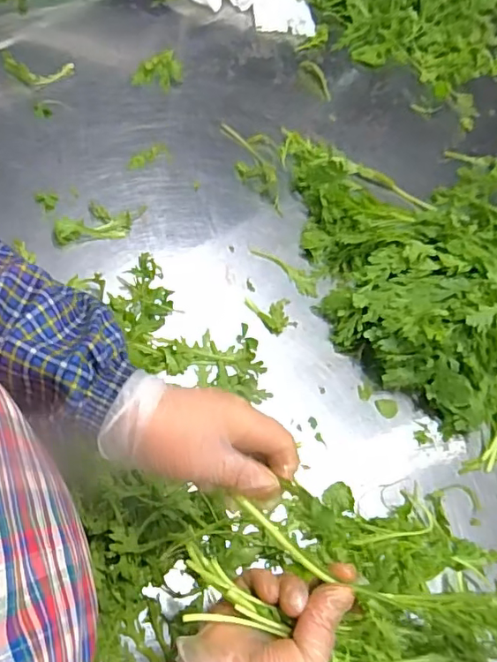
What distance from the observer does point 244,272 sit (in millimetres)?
638

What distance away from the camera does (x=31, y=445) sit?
0.277 metres

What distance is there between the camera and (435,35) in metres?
0.922

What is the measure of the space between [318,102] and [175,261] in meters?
0.350

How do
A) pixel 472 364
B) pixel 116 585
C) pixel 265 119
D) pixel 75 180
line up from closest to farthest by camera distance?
pixel 116 585 < pixel 472 364 < pixel 75 180 < pixel 265 119

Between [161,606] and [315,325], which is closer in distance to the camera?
[161,606]

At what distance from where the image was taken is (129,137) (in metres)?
0.712

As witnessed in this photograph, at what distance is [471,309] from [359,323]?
100 mm

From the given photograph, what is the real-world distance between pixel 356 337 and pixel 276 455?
0.280 meters

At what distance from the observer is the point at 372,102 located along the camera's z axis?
838 mm

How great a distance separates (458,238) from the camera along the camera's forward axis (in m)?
0.652

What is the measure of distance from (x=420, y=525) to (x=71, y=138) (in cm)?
60.4

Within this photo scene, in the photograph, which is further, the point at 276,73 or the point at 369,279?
the point at 276,73

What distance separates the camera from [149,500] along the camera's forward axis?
1.452ft

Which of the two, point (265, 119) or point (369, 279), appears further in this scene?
point (265, 119)

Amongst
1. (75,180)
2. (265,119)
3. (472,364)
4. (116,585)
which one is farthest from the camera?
(265,119)

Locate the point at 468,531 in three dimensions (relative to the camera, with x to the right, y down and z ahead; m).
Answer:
(0.199, 0.198, 0.540)

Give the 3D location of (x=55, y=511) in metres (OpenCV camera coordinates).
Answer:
(-0.110, 0.104, 0.272)

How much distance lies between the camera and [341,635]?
1.063 ft

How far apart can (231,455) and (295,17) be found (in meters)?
0.773

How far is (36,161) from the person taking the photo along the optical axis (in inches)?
25.62

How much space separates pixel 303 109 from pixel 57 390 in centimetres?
62.8

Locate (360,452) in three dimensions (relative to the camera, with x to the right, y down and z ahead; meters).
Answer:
(0.104, 0.129, 0.556)
